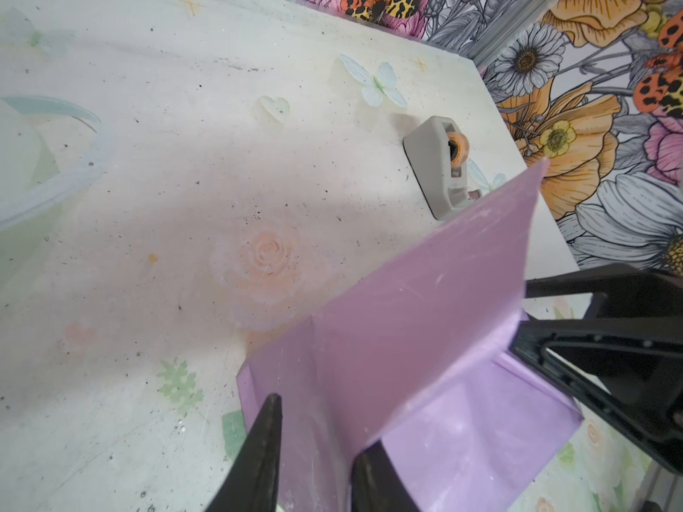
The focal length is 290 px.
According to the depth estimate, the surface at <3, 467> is 13 centimeters from the camera.
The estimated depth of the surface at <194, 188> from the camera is 23 centimeters.
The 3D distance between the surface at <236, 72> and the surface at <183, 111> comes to 8 centimeters.
